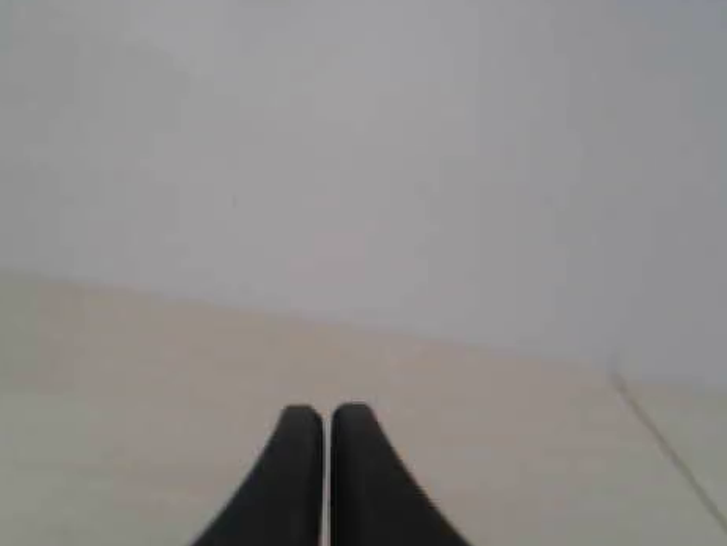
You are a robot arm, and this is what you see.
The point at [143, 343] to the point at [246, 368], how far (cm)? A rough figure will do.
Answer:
8 cm
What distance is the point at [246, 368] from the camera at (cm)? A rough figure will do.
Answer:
60 cm
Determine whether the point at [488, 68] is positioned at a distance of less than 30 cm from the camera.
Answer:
no
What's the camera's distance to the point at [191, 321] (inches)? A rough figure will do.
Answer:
26 in
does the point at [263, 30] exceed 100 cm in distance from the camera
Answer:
no
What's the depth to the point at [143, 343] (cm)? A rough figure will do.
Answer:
61 cm
